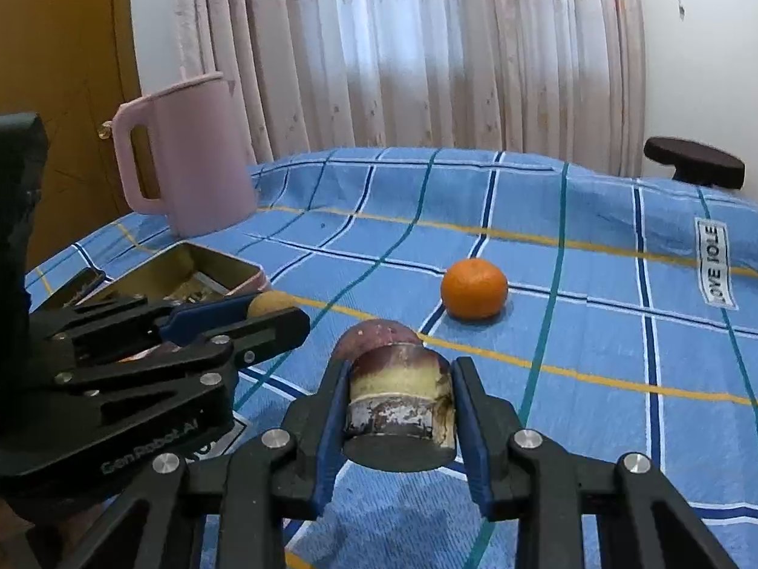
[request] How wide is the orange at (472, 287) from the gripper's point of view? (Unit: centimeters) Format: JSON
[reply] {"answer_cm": 4.6}
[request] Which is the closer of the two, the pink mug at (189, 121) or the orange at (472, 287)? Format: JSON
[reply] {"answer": "orange"}
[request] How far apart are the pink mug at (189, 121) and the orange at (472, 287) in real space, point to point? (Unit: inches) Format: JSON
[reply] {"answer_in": 16.1}
